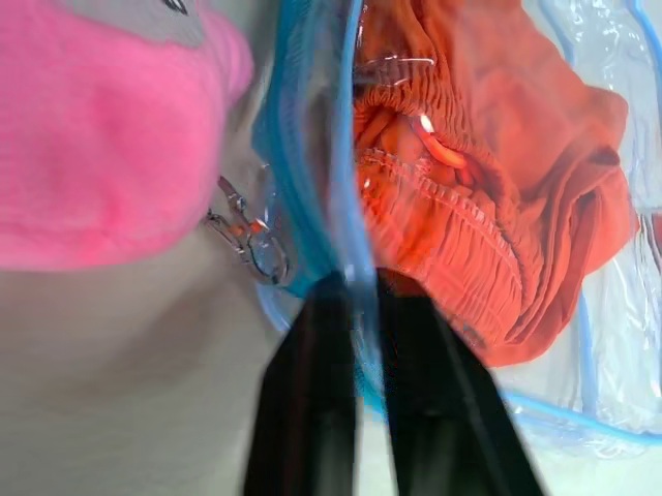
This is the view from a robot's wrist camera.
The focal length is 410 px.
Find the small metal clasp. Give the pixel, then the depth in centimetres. (248,239), 11.1 centimeters
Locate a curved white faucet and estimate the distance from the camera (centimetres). Not in frame
